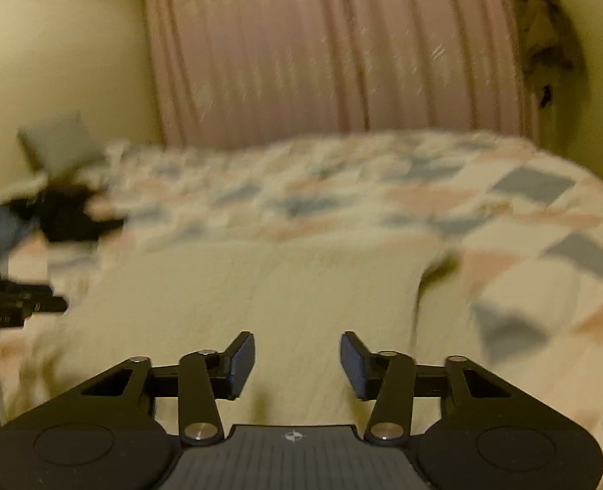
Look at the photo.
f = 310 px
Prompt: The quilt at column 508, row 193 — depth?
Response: 19.8 in

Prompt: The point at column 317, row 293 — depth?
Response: 10.3 in

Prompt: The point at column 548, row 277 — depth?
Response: 10.8 in

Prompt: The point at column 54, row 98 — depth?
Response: 47.2 in

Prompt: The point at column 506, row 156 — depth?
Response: 23.5 in

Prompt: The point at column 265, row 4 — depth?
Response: 62.6 in

